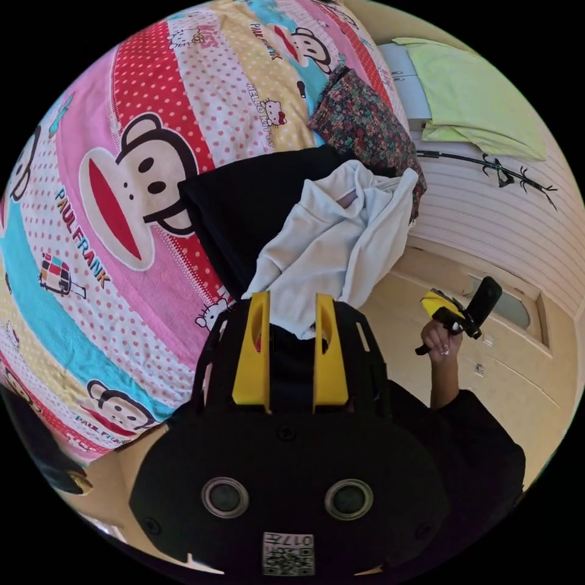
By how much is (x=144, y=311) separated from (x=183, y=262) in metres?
0.123

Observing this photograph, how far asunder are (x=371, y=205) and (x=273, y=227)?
9.71 inches

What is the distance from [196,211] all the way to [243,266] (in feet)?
0.429

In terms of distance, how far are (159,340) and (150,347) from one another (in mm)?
29

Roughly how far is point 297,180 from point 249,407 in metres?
0.378

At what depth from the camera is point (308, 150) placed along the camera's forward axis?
30.8cm

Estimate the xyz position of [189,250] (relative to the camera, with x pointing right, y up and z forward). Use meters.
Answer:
(-0.195, 0.086, 0.276)

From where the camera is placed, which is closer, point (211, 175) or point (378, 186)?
point (211, 175)

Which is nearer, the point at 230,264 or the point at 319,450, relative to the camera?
the point at 319,450

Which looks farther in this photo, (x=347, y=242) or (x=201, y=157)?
(x=347, y=242)

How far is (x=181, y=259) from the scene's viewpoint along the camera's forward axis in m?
0.270

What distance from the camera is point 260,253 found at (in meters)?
0.304

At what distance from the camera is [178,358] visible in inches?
12.54

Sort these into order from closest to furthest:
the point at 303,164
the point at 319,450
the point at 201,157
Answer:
the point at 319,450
the point at 201,157
the point at 303,164

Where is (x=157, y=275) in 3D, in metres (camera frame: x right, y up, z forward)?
(-0.250, 0.040, 0.250)

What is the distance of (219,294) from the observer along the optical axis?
0.335 metres

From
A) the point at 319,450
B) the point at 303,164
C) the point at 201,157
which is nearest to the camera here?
the point at 319,450

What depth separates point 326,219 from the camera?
352mm

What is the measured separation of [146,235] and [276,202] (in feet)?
0.805

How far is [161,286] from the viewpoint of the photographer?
26.0cm

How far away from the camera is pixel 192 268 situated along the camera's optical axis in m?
0.287

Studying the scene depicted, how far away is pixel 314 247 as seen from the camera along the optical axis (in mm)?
339

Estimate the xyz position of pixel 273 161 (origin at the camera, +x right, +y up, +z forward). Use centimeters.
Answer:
(-4.4, 27.0, 27.8)
